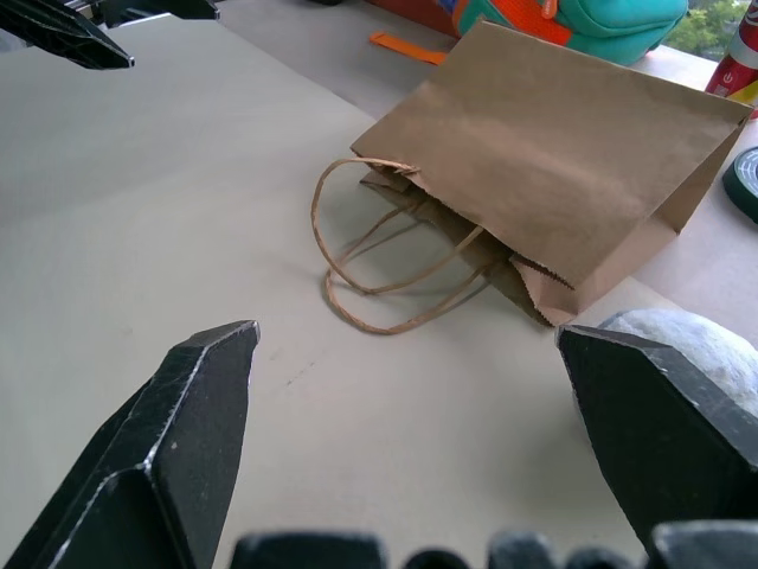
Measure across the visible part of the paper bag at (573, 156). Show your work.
True size ≈ 20.0 cm
Edges: (450, 55), (672, 238)
Size in pixels = sqrt((672 - 450)^2 + (238 - 55)^2) = 288 px
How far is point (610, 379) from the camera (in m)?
0.084
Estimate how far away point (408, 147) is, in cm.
31.7
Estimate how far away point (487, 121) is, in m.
0.309
